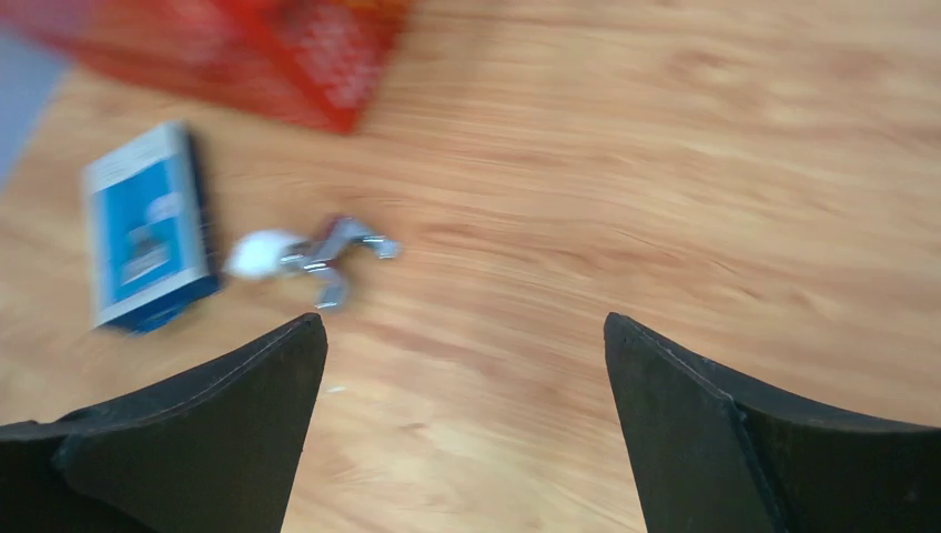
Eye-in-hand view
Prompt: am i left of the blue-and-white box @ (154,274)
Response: no

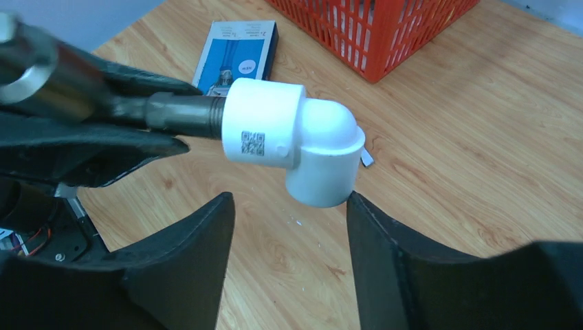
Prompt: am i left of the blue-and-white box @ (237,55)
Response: no

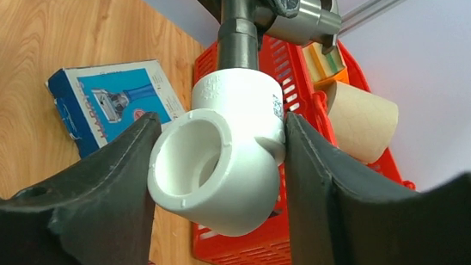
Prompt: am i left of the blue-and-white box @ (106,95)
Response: no

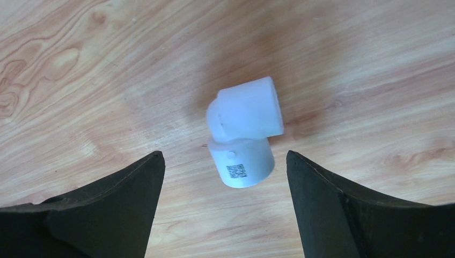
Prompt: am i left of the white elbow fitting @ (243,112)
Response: yes

